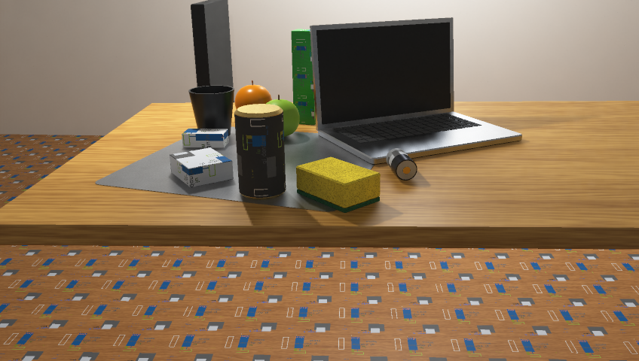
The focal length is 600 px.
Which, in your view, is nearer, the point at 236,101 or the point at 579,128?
the point at 579,128

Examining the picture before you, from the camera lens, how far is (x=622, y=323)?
84.20 inches

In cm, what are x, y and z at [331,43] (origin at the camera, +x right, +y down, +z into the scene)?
(2.3, -25.3, 111.7)

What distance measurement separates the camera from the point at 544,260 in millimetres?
2597

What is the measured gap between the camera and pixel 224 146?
1.073 meters

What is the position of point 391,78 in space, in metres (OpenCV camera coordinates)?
(0.141, -0.201, 1.184)

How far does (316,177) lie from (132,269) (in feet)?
6.474

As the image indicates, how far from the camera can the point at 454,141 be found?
1.047 m

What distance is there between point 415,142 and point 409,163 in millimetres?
164

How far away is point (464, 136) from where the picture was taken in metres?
1.078

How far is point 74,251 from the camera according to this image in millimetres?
2746

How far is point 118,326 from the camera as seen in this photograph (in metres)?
2.161

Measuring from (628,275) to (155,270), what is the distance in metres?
1.962

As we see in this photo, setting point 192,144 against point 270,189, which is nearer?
point 270,189

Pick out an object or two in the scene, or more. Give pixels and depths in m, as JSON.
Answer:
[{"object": "box", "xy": [201, 167], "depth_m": 0.880}, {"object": "can", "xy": [260, 151], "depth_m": 0.803}, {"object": "cup", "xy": [212, 106], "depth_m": 1.101}]

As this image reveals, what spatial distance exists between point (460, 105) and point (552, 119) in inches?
8.35

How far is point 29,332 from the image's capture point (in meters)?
2.138

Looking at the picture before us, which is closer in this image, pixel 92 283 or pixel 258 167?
pixel 258 167
